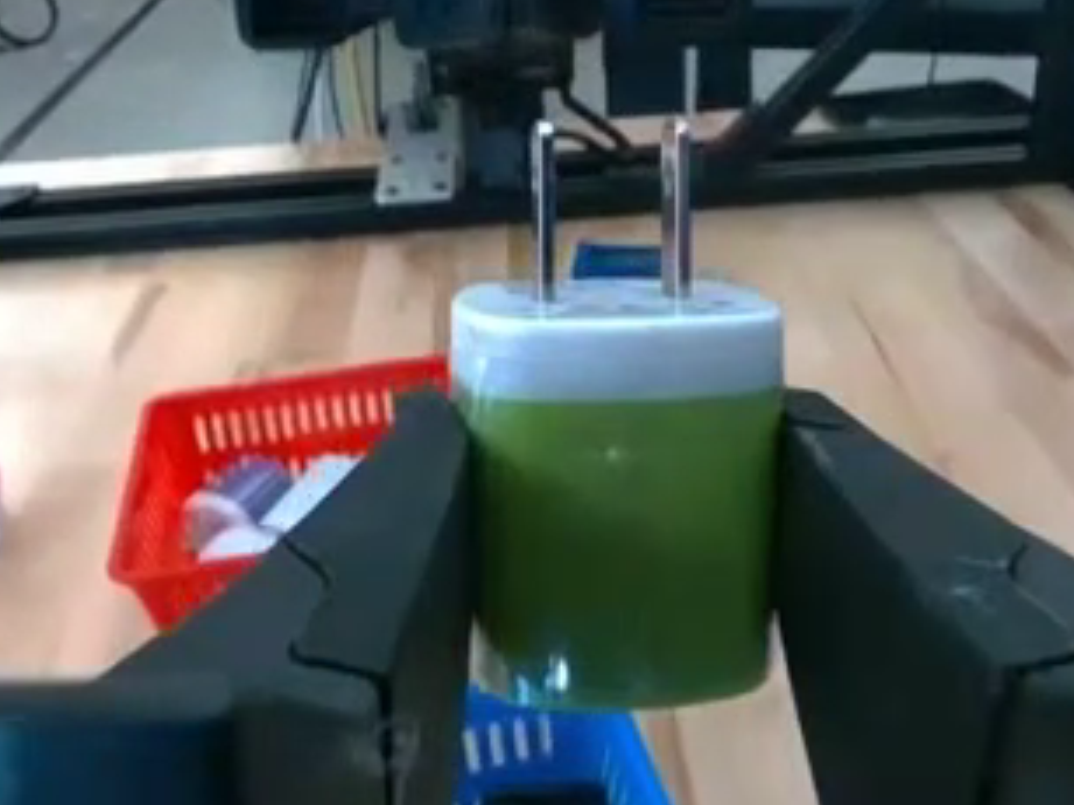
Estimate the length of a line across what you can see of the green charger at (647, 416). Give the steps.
Real span ≈ 2.7 cm
Endpoints: (463, 416), (781, 416)
Apparent span = 781 − 463 = 318 px
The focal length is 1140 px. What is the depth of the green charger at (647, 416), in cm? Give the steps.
Distance from the camera = focal length × real span / apparent span = 1140 × 2.7 / 318 = 9.7 cm
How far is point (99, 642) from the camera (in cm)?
41.5
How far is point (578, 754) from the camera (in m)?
0.313
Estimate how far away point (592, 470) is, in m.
0.090
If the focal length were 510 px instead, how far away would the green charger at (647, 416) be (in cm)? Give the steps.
Distance from the camera = focal length × real span / apparent span = 510 × 2.7 / 318 = 4.3 cm
